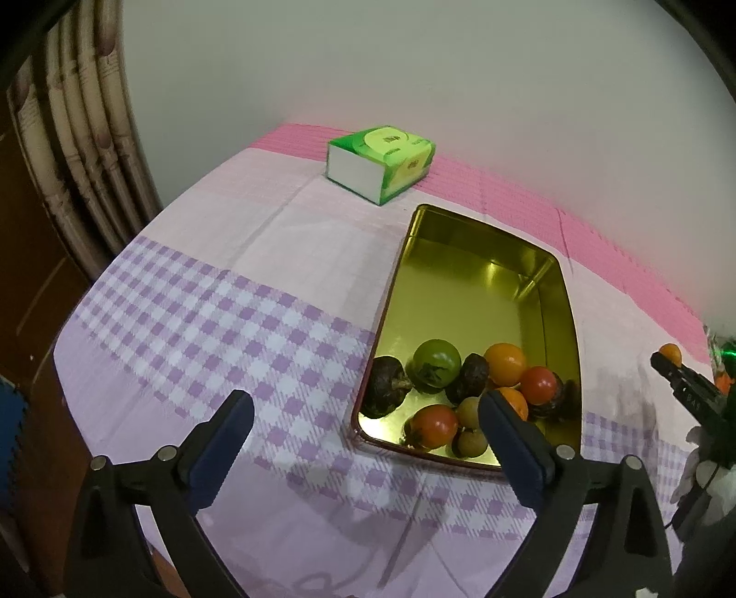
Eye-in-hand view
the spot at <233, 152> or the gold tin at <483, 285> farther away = The spot at <233, 152>
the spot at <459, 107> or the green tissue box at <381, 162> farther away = The spot at <459, 107>
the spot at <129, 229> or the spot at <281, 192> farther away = The spot at <129, 229>
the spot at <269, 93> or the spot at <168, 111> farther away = The spot at <168, 111>
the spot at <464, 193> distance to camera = 0.399 meters
